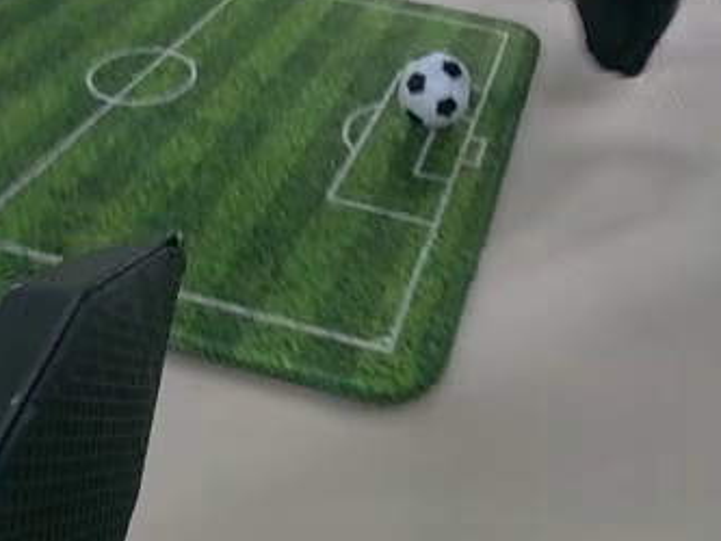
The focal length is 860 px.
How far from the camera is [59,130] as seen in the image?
25.0 cm

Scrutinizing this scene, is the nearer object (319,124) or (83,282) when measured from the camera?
(83,282)

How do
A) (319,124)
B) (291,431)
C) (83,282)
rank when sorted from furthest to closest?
1. (319,124)
2. (291,431)
3. (83,282)

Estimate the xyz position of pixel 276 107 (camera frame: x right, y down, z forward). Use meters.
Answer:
(-0.026, -0.052, 0.268)

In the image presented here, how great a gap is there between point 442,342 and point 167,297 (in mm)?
101

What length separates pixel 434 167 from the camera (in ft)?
0.808

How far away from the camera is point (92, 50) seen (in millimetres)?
288

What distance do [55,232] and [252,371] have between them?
0.067 m

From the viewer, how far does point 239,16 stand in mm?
316

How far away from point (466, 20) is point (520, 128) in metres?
0.076

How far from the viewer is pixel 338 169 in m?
0.242

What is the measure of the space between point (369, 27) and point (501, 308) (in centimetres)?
15.4

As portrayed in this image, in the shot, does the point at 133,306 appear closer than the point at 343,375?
Yes

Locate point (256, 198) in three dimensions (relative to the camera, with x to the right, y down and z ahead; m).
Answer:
(-0.027, -0.020, 0.229)

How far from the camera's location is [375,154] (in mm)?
250

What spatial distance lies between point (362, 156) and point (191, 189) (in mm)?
50

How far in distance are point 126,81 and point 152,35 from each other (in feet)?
0.110

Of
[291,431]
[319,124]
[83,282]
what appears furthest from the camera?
[319,124]

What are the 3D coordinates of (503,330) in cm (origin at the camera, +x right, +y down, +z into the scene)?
(3.4, 1.4, 20.0)

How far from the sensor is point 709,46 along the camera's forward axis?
33.3 cm

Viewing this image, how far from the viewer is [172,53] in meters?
0.290

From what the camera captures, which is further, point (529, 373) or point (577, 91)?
point (577, 91)

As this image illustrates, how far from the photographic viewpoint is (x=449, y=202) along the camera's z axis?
9.23 inches
